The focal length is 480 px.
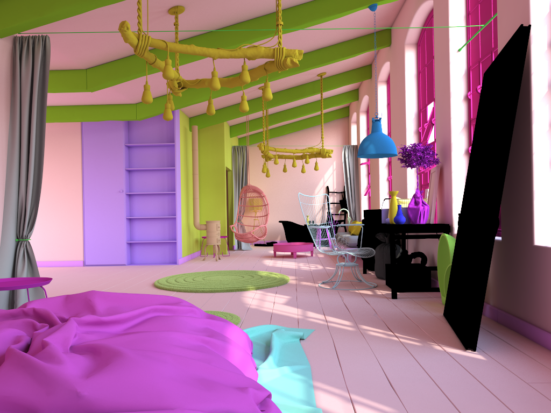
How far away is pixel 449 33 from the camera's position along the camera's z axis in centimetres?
527

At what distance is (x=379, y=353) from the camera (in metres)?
3.25

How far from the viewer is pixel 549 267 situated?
3.28 meters

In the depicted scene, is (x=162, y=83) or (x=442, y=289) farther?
(x=162, y=83)

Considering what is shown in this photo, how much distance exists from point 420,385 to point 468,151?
3.31 meters

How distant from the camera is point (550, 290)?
3.28 metres

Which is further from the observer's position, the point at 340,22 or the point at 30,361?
the point at 340,22

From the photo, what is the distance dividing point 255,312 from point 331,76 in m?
6.99

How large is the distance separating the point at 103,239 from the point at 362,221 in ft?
16.5

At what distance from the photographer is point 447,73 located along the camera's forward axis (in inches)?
210

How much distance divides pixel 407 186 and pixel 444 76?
223 cm

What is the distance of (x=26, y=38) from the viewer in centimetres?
474

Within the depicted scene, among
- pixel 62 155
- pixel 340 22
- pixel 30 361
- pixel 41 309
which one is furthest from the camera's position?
pixel 62 155

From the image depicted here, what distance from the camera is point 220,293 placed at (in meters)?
5.82

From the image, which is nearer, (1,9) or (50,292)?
(1,9)

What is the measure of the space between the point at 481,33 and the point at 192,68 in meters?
4.28

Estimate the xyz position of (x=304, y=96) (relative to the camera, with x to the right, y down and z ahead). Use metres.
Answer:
(0.63, -2.49, 10.30)

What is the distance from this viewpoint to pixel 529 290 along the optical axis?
3567mm

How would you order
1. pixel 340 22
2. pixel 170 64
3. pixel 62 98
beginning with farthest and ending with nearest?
pixel 62 98
pixel 340 22
pixel 170 64

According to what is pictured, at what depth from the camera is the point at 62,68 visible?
6.31 metres

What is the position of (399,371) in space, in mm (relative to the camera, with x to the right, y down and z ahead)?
(748, 964, 2877)

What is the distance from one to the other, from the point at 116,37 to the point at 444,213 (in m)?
4.40

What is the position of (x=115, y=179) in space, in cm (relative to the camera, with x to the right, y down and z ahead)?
(-308, -63, 918)
